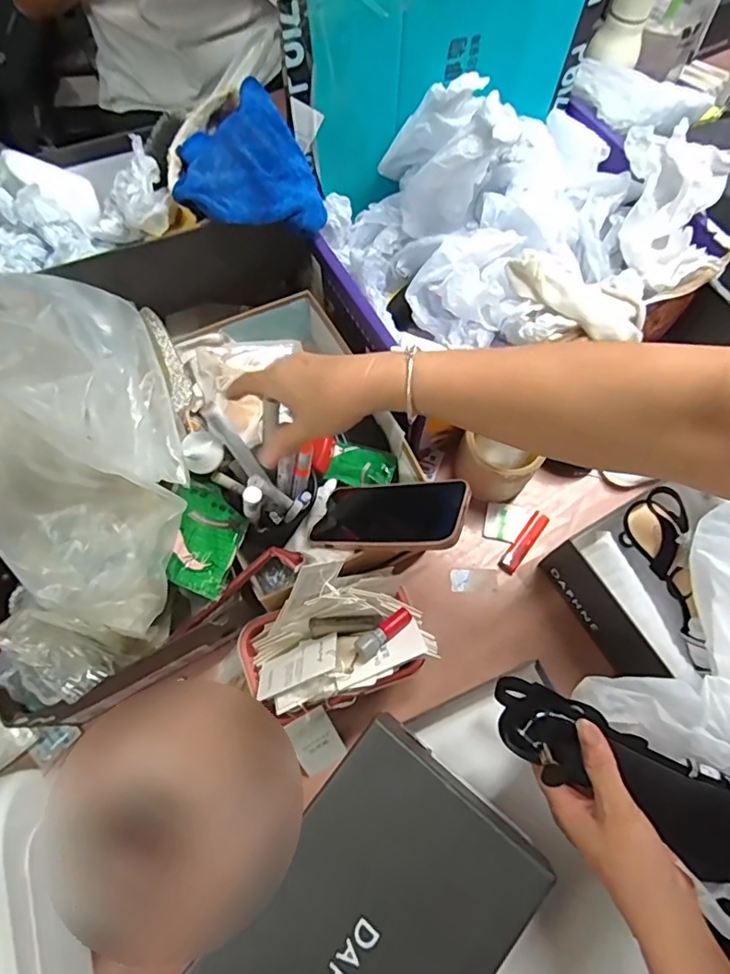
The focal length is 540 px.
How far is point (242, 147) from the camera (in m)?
0.483
